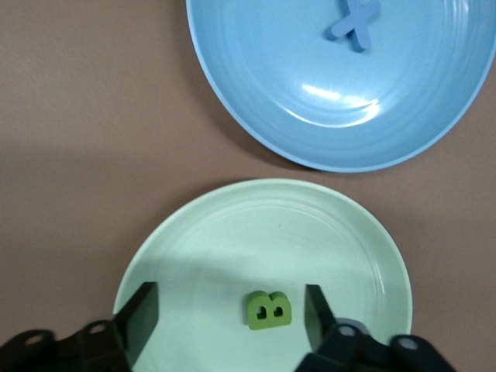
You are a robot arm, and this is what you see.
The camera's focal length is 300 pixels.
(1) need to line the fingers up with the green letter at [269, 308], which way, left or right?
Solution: right
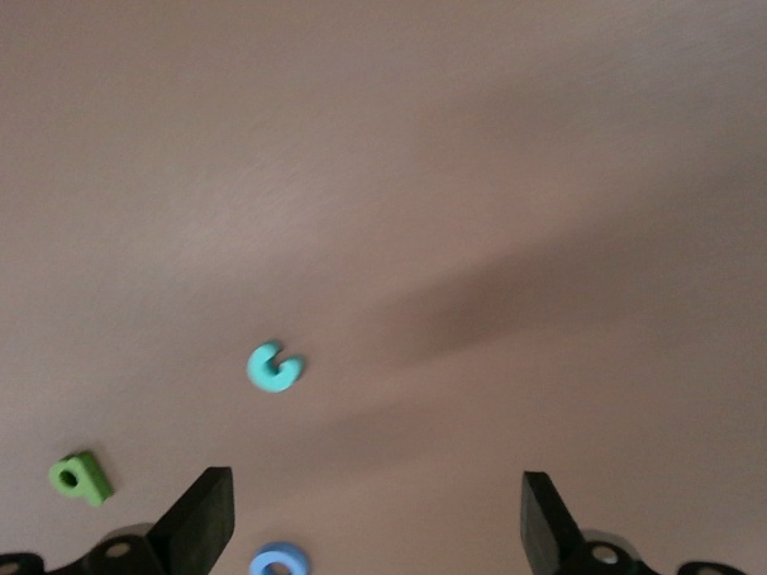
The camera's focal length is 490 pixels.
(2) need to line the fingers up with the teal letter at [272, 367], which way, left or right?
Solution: left
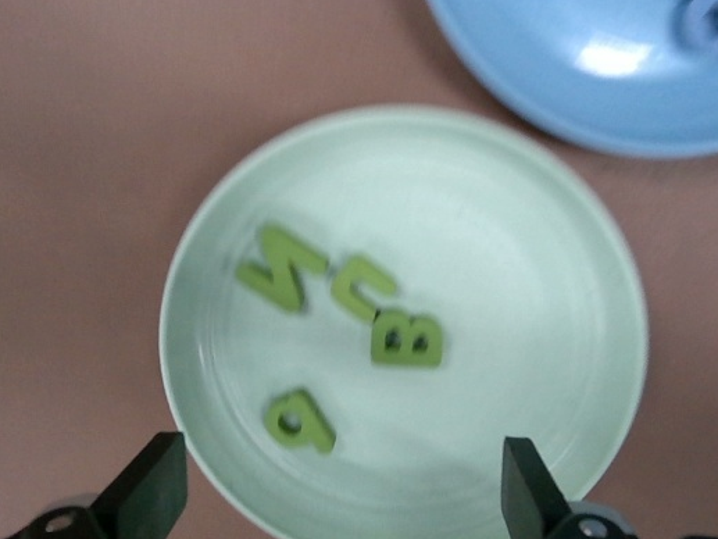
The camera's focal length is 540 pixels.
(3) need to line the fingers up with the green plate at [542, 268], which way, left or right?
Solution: right
